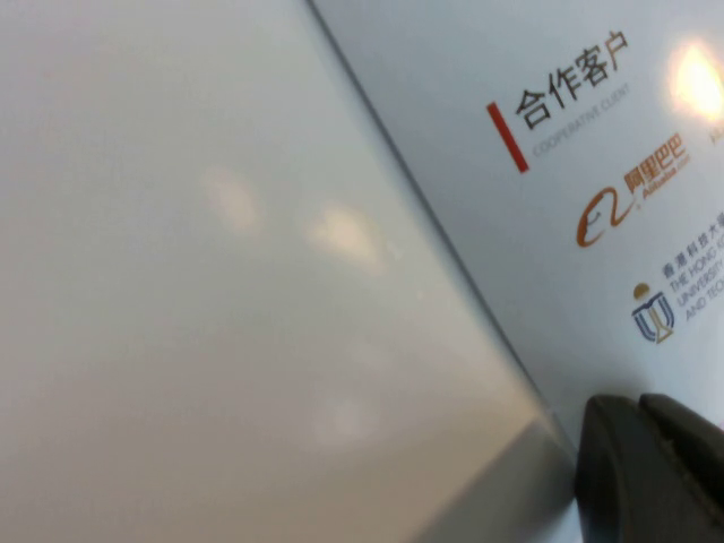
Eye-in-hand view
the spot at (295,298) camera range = 4 inches
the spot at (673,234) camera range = 6 inches
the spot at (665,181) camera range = 6 inches
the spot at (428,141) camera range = 5 inches
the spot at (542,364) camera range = 5 inches
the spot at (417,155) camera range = 5 inches
